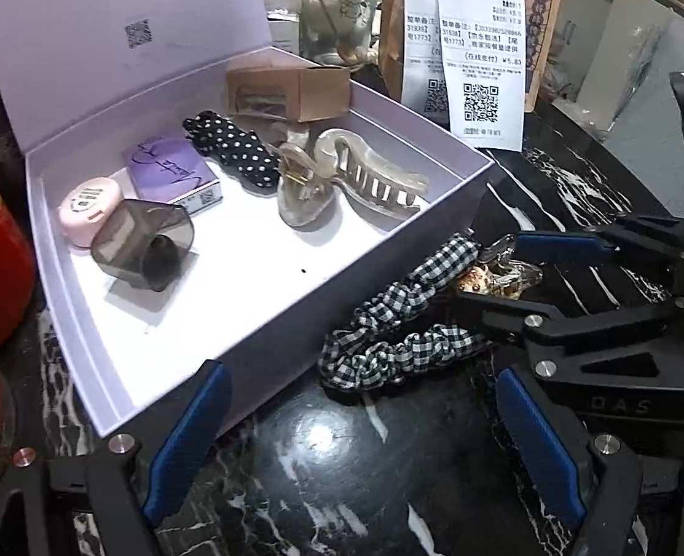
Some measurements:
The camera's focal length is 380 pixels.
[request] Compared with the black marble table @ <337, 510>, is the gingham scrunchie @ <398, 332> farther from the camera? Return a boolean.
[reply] True
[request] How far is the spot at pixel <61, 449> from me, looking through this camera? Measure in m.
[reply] 0.137 metres
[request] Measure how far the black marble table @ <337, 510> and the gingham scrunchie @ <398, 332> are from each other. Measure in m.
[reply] 0.084 metres
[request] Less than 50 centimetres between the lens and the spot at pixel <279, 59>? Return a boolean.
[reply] True
